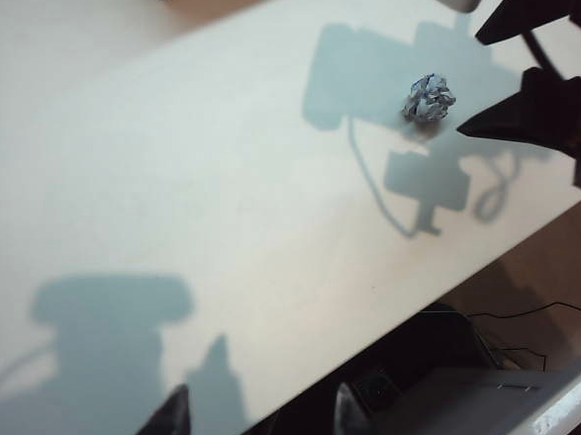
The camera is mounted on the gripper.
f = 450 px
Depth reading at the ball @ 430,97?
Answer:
roughly 0.326 m
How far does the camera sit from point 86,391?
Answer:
roughly 0.273 m
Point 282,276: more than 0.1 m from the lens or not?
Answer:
yes
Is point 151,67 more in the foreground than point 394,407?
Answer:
yes
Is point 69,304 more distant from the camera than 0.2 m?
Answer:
yes
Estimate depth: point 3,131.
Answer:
roughly 0.297 m
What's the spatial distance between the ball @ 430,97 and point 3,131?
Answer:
roughly 0.289 m
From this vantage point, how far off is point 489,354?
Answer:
roughly 0.992 m
